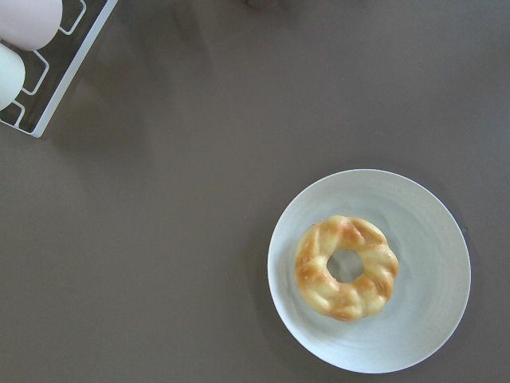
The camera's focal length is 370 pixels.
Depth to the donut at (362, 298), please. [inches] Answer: 14.1 in
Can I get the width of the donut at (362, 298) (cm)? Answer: 9.7 cm
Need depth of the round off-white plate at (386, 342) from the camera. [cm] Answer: 36.4 cm
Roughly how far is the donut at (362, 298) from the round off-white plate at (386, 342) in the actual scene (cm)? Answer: 5.3 cm
